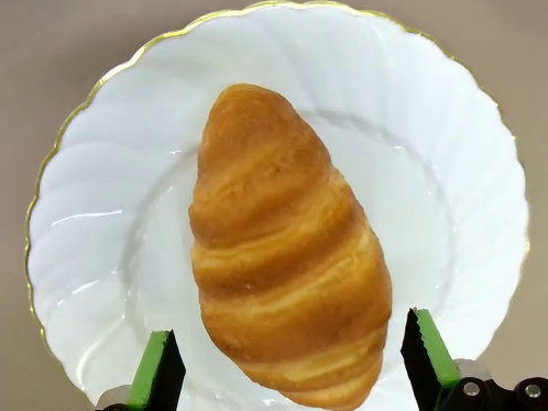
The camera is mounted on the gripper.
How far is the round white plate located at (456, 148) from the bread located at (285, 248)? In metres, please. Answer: Around 0.087 m
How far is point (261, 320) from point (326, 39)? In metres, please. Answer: Around 0.095 m
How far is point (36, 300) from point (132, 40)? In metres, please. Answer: Around 0.109 m
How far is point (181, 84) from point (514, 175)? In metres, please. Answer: Around 0.144 m
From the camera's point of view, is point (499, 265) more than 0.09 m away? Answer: Yes
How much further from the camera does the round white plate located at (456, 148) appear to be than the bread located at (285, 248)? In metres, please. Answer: Around 0.033 m
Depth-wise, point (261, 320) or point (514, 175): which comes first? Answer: Point (261, 320)
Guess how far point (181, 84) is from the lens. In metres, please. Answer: Around 0.125 m
